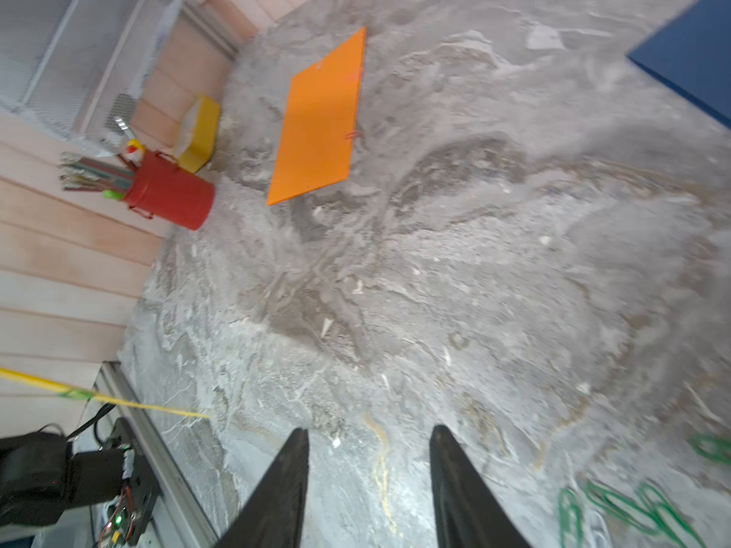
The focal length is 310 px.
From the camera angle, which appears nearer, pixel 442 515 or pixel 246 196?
pixel 442 515

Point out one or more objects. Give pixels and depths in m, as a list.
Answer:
- pink clip (353, 135): 0.360 m
- orange sheet (315, 118): 0.422 m

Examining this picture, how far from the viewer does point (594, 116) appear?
204mm

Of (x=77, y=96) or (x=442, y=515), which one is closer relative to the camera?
(x=442, y=515)

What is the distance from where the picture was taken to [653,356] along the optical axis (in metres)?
0.156

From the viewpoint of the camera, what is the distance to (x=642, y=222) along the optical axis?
0.173 metres

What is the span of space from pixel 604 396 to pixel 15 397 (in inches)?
36.48

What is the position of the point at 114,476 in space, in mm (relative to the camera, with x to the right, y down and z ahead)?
(-337, 255, 422)

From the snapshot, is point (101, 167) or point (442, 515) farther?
point (101, 167)

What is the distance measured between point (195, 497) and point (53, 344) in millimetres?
505

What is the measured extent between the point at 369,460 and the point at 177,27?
0.864 metres

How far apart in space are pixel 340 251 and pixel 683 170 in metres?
0.259

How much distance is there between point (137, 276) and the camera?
0.685 m

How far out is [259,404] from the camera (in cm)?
33.5

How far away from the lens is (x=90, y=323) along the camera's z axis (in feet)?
2.136

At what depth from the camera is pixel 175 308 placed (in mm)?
536

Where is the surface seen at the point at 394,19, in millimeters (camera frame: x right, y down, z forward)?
(37, -293, 373)

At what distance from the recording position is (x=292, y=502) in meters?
0.076
